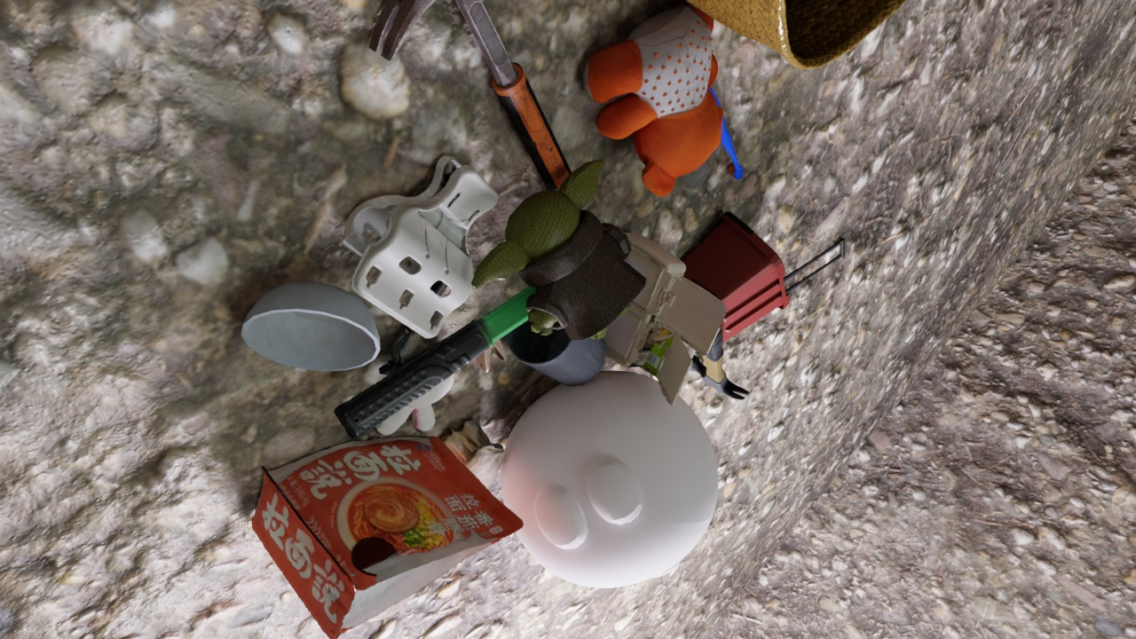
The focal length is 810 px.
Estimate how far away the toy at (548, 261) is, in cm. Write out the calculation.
Edge pixels: (600, 160), (535, 332)
True size ≈ 17.5 cm
Size in pixels = √((600 - 535)² + (332 - 160)²) = 184 px
Depth = focal length × true size / size in pixels = 810 × 17.5 / 184 = 77.0 cm
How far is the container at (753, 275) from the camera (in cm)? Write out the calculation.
Edge pixels: (723, 324), (845, 248)
True size ≈ 19.8 cm
Size in pixels = √((845 - 723)² + (324 - 248)²) = 144 px
Depth = focal length × true size / size in pixels = 810 × 19.8 / 144 = 111.4 cm
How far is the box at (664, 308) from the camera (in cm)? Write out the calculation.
Edge pixels: (664, 248), (665, 399)
True size ≈ 17.3 cm
Size in pixels = √((665 - 664)² + (399 - 248)²) = 151 px
Depth = focal length × true size / size in pixels = 810 × 17.3 / 151 = 92.8 cm
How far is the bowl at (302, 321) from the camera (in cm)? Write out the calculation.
Edge pixels: (242, 325), (380, 342)
True size ≈ 11.2 cm
Size in pixels = √((380 - 242)² + (342 - 325)²) = 139 px
Depth = focal length × true size / size in pixels = 810 × 11.2 / 139 = 65.3 cm
